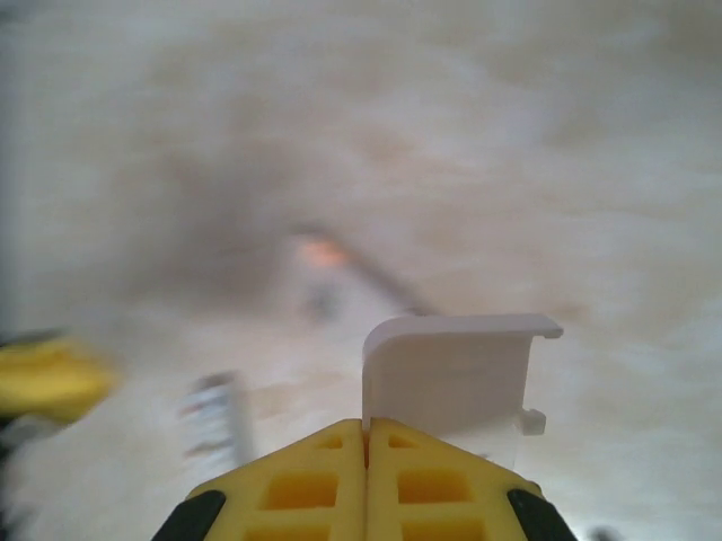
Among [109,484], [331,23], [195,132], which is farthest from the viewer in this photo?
[109,484]

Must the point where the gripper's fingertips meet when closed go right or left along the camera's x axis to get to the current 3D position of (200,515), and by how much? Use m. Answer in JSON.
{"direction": "left", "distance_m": 0.022}

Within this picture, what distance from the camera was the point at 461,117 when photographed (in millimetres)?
244

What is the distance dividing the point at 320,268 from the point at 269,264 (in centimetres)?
4.9

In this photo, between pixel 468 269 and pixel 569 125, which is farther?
pixel 468 269

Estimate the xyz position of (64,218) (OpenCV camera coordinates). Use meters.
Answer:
(-0.347, -0.067, 0.514)

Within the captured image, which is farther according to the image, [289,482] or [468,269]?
[468,269]

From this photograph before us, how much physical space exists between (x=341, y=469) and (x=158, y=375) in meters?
0.40

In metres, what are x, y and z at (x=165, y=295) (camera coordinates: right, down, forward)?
(-0.179, 0.019, 0.404)

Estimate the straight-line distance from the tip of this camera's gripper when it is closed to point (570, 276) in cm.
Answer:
16.2

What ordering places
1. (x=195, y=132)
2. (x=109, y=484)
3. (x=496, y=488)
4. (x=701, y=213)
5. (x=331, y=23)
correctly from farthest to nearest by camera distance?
(x=109, y=484)
(x=195, y=132)
(x=331, y=23)
(x=701, y=213)
(x=496, y=488)

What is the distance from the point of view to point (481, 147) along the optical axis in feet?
0.78

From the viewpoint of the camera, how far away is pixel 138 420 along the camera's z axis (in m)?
0.43

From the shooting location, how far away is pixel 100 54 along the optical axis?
1.510ft

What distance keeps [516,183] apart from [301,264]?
0.500 feet

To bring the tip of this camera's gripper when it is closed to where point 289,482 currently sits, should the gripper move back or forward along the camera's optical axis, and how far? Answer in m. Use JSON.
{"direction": "back", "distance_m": 0.022}

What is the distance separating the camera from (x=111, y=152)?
452 mm

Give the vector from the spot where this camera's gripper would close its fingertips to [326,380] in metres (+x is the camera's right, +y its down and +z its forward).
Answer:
(-0.024, 0.036, 0.208)

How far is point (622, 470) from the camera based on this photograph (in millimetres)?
205

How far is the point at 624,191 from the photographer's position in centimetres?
20.2

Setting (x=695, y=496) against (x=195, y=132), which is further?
(x=195, y=132)

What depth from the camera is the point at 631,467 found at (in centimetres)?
20.3

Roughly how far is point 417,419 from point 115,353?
0.45m

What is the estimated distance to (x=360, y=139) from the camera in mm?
281

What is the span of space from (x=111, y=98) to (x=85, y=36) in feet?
0.31

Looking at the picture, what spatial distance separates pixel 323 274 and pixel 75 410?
159 millimetres

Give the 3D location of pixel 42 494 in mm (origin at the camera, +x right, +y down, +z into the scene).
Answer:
(-411, 282, 566)
